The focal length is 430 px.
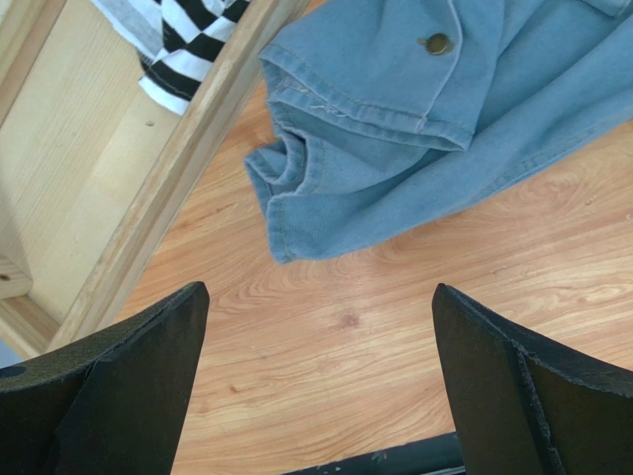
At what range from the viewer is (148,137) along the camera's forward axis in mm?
417

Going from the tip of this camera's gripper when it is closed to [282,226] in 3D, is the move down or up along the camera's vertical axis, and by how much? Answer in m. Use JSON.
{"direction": "up", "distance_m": 0.029}

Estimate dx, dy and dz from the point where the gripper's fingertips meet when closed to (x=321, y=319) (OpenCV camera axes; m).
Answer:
(0.003, 0.053, 0.235)

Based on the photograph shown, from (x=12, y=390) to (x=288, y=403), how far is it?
36.1cm

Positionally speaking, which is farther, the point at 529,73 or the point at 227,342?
the point at 227,342

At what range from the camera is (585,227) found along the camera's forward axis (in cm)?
33.2

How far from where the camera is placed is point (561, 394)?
6.8 cm

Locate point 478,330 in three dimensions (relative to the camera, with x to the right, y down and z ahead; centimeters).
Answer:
(4.0, 2.3, 10.4)

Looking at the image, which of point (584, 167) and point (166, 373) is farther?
point (584, 167)

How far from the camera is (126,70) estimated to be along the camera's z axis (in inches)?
16.57

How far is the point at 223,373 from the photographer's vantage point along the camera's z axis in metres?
0.408

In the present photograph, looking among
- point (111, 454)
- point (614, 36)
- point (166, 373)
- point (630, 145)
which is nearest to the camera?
point (111, 454)

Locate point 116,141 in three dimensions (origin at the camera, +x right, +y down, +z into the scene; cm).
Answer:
(-19.8, -9.5, 42.5)

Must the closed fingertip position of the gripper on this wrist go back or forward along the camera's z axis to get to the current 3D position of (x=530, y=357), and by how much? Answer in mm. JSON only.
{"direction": "back", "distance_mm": 67}

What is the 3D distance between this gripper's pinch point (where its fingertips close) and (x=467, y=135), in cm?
21.6

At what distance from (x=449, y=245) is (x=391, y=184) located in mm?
71

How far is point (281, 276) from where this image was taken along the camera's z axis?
0.392 meters

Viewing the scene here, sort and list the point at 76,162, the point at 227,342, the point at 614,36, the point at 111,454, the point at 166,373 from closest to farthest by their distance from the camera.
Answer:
1. the point at 111,454
2. the point at 166,373
3. the point at 614,36
4. the point at 227,342
5. the point at 76,162

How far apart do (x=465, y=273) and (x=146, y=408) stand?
30.4 centimetres

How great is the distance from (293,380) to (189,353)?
27.9 centimetres

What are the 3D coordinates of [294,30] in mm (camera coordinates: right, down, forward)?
(-18, -170, 352)

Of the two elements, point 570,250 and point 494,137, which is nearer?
point 494,137

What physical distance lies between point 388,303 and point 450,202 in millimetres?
102

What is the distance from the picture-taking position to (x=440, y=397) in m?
0.360

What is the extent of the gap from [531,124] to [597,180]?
0.079 meters

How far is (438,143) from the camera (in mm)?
325

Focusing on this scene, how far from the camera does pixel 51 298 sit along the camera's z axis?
0.447m
